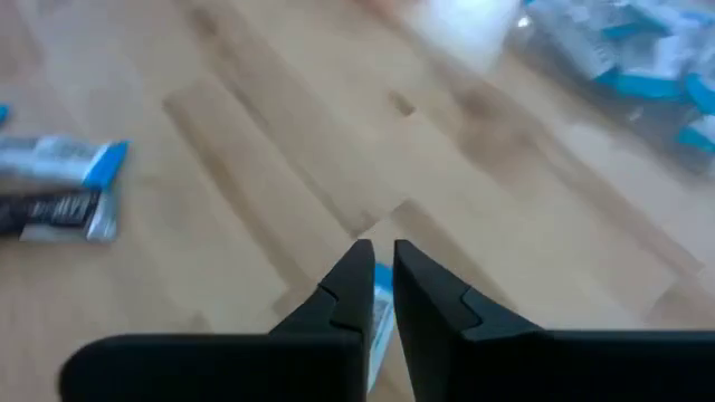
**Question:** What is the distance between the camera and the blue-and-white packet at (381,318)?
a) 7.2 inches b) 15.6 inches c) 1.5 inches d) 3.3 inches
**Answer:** a

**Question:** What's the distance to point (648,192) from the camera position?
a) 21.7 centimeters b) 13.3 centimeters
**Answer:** a

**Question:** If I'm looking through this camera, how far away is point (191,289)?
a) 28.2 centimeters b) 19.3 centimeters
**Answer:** b

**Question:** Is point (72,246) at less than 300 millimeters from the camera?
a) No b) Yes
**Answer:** b

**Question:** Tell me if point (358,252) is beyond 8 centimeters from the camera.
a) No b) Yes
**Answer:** b

